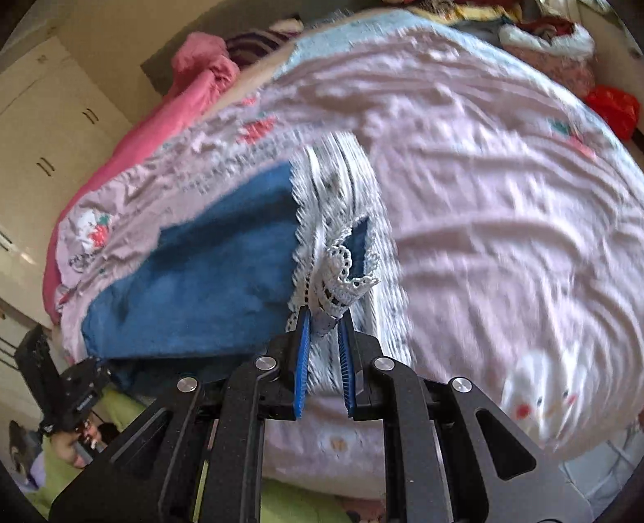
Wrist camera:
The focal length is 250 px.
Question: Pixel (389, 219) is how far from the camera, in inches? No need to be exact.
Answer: around 7 in

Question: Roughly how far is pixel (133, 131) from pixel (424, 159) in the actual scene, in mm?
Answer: around 1657 mm

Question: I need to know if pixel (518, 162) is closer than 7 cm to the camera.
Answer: no

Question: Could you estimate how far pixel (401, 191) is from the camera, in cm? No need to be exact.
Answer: around 19 cm

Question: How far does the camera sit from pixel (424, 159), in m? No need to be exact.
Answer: around 0.19 m

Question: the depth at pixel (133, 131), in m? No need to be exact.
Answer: around 1.07 m

